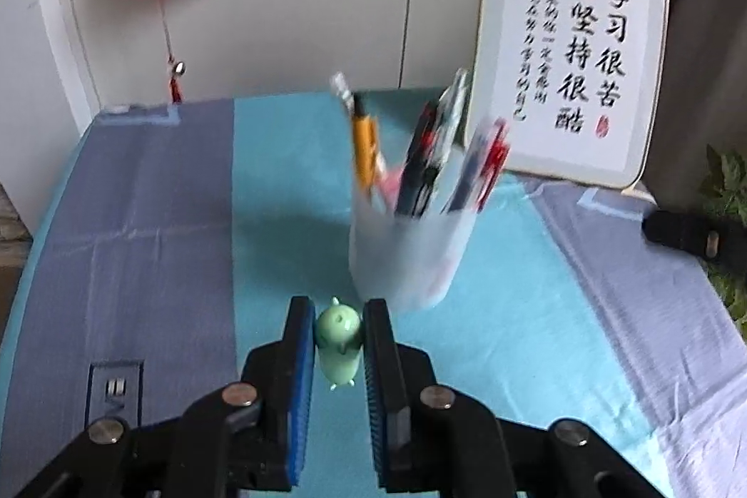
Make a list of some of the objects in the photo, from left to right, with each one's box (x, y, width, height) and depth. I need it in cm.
white pen holder: [349, 184, 129, 128], 24.2 cm
orange pen: [351, 93, 27, 98], 23.3 cm
black pen: [395, 101, 42, 116], 19.6 cm
black pen: [412, 163, 30, 54], 19.2 cm
red pen: [477, 137, 33, 76], 19.9 cm

